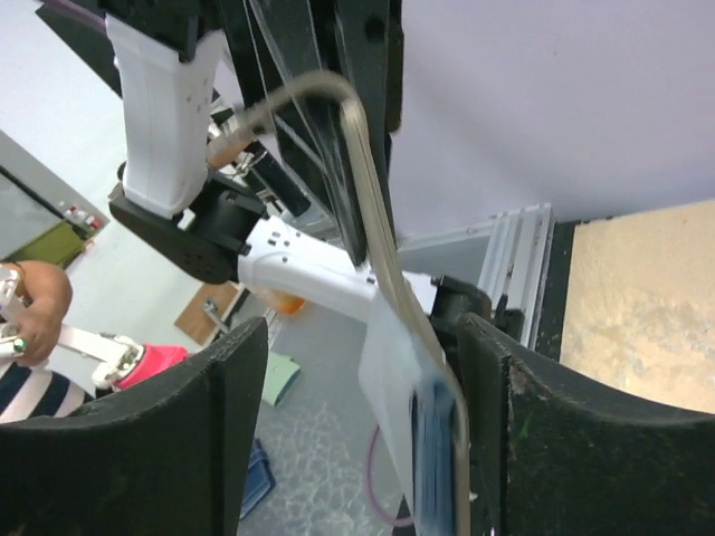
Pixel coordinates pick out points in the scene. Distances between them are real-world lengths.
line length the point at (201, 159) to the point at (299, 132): 0.227m
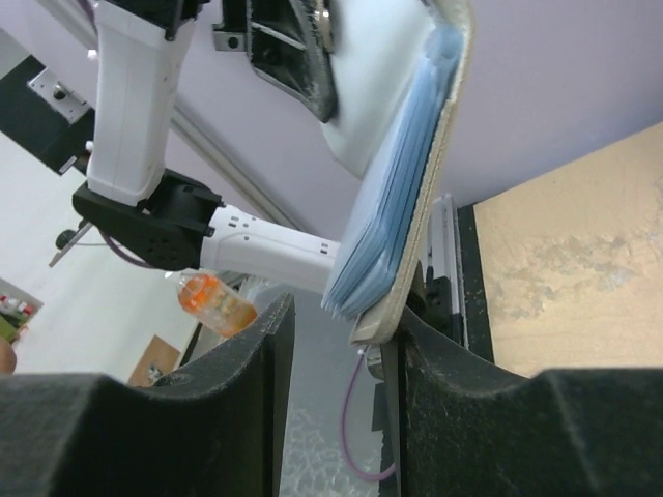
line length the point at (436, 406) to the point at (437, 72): 0.083m
